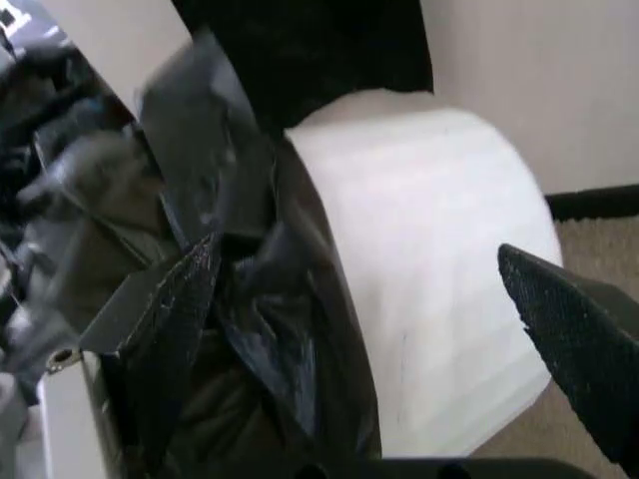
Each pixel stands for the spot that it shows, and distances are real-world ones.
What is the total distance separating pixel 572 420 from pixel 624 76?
345mm

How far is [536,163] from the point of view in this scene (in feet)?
1.679

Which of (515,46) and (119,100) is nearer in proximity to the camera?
(515,46)

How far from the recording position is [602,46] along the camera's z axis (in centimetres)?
37.2

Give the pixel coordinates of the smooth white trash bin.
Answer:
[429,259]

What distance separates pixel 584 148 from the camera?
46.5cm

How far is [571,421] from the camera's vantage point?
45.0 cm

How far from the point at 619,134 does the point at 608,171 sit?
0.058 meters

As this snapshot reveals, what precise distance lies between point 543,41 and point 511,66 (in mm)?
39

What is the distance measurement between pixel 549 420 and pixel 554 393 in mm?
32

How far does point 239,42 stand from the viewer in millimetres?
450

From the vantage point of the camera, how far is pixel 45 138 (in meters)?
0.656

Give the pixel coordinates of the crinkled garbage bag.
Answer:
(260, 300)

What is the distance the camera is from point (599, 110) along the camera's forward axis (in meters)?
0.421

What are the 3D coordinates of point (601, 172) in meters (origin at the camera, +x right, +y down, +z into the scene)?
(0.434, -0.077, 0.483)

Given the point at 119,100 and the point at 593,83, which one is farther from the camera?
the point at 119,100

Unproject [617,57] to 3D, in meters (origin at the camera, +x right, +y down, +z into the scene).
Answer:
(0.355, -0.160, 0.375)

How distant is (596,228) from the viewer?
1.787 feet
